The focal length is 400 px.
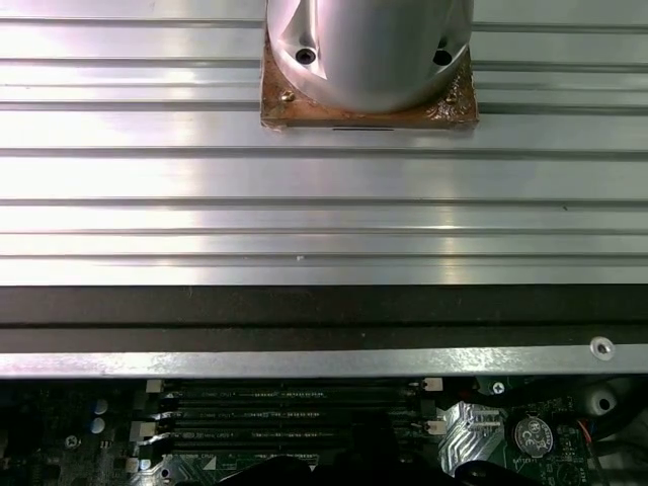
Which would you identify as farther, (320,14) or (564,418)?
(320,14)

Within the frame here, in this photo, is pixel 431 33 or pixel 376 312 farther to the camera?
pixel 431 33

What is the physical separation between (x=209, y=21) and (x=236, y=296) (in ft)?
1.04

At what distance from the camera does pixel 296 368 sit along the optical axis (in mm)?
80

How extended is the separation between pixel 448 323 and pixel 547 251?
0.768 ft

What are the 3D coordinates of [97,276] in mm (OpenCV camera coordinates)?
(-151, 19, 265)

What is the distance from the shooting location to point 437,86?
0.28 m

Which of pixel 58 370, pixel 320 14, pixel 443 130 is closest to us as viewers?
pixel 58 370

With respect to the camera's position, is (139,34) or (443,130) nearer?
(443,130)

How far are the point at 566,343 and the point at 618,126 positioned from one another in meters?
0.30

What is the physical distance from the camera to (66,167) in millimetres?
281

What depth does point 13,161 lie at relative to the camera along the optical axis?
0.922 ft

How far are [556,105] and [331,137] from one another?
0.17m

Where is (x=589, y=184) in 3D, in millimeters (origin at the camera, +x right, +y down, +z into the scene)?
(193, -46, 288)

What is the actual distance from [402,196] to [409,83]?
7.6cm

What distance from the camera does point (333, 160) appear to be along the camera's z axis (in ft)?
0.94

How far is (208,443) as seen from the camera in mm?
208

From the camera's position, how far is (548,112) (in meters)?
0.30

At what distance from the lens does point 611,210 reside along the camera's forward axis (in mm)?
285

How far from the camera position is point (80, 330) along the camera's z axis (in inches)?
3.17

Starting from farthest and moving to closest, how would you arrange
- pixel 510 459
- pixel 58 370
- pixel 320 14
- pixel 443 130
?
pixel 443 130, pixel 320 14, pixel 510 459, pixel 58 370

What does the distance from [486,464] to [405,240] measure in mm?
140

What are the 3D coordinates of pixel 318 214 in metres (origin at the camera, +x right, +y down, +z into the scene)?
(-0.004, -0.023, 0.278)
